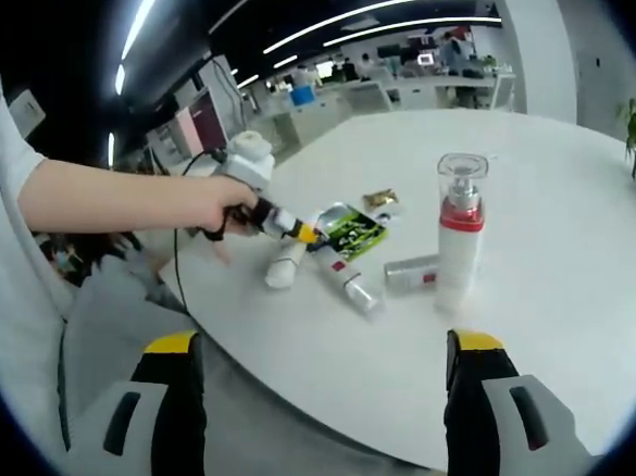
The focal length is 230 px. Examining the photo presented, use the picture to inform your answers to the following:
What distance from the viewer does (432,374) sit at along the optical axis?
0.582ft

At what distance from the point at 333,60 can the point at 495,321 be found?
5518 millimetres

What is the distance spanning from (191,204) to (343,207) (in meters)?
0.296

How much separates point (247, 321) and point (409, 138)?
2.237 ft

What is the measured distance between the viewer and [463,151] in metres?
0.484

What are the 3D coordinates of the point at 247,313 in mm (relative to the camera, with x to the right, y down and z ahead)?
(-107, 115, 325)

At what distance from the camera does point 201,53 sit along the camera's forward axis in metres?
0.388

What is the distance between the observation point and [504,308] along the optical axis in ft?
0.622

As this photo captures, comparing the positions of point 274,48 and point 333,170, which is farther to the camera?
point 274,48

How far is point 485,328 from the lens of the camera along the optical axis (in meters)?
0.186

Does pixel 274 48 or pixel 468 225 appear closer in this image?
pixel 468 225

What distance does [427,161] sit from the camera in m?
0.498

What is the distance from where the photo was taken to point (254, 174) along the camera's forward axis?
0.287 meters

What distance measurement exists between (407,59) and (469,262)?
505.7 cm

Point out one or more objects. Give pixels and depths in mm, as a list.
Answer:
- pump bottle [459, 233]: 154 mm
- silver tube [412, 272]: 253 mm

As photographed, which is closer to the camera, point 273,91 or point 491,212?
point 491,212

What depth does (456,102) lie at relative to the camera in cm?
252.9

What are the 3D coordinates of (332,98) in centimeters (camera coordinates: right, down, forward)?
(16.7, -173.9, 249.0)
